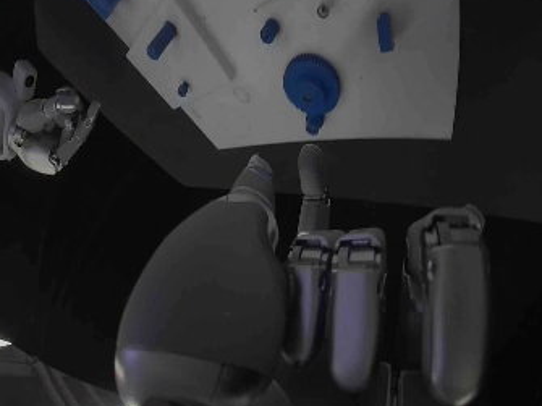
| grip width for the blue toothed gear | 5.1 centimeters |
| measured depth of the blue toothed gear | 19.5 centimeters |
